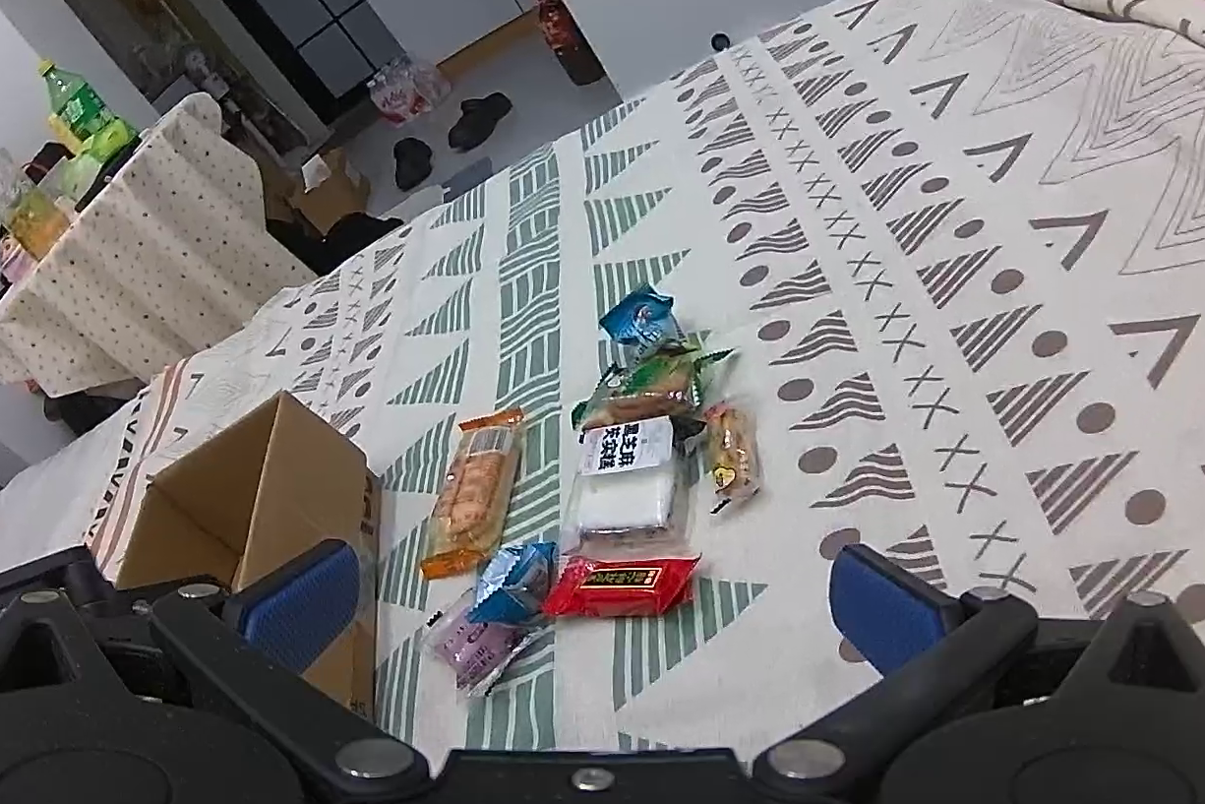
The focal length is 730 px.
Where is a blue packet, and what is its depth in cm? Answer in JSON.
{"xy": [513, 582], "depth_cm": 32.0}
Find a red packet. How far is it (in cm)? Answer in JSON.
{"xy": [645, 586], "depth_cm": 30.0}
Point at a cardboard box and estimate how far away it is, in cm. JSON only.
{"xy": [278, 484], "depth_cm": 37.2}
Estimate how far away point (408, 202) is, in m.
2.061
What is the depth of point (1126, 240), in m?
0.282
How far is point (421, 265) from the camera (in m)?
0.685
